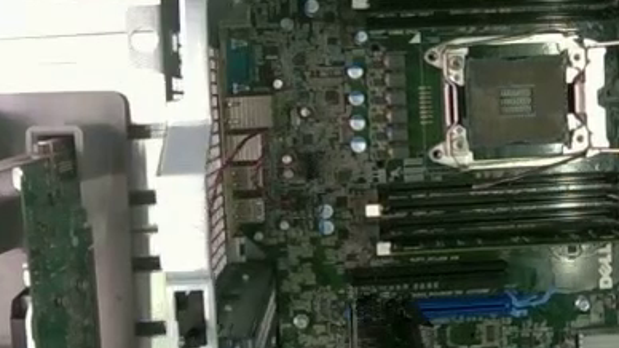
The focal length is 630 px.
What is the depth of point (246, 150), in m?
0.33
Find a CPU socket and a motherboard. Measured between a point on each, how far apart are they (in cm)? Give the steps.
CPU socket: pixel (522, 107), depth ≈ 36.1 cm
Motherboard: pixel (493, 142), depth ≈ 36.1 cm
Gap across the image ≈ 2.6 cm
Depth gap = 36.1 - 36.1 = 0.0 cm
Straight-line distance = √(gap across the image² + depth gap²) = √(2.6² + 0.0²) = 2.6 cm
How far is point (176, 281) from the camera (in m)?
0.21
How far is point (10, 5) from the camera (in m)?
0.37
